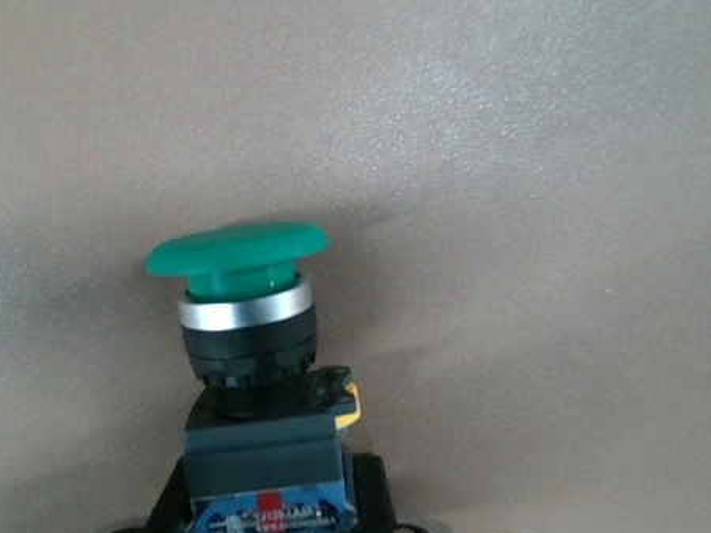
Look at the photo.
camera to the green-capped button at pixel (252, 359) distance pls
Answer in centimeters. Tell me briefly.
It's roughly 13.1 cm from the lens.
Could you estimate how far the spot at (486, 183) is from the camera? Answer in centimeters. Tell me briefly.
Close to 14.9 cm.
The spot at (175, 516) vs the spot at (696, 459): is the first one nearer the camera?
yep
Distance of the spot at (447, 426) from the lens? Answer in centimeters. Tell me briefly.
Looks like 15.6 cm.
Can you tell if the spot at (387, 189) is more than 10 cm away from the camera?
yep
